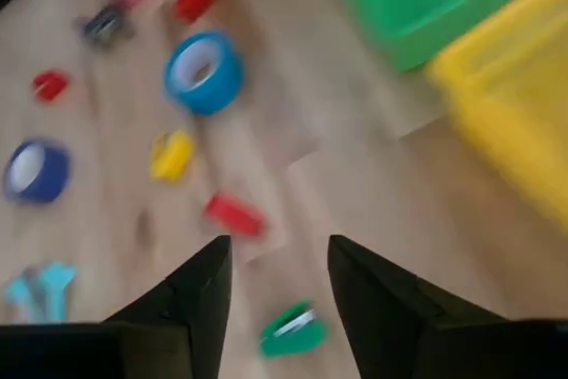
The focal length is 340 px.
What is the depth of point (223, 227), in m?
0.243
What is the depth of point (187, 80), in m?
0.281
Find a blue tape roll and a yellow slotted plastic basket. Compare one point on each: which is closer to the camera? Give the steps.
Blue tape roll: at (205, 53), depth ≈ 27.5 cm
Yellow slotted plastic basket: at (506, 73), depth ≈ 18.4 cm
Compare the depths: 18.4 < 27.5
Closer: yellow slotted plastic basket
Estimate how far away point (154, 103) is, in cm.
31.1
